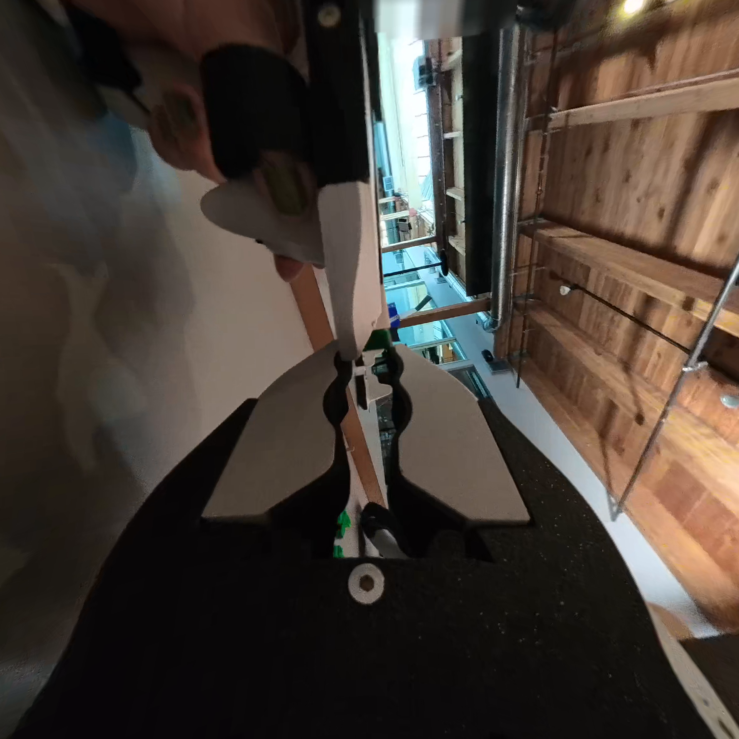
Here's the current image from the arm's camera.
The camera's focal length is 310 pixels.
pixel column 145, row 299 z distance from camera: 0.13 m
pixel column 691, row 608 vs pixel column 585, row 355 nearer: Pixel column 691, row 608
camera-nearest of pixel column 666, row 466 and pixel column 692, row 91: Pixel column 692, row 91
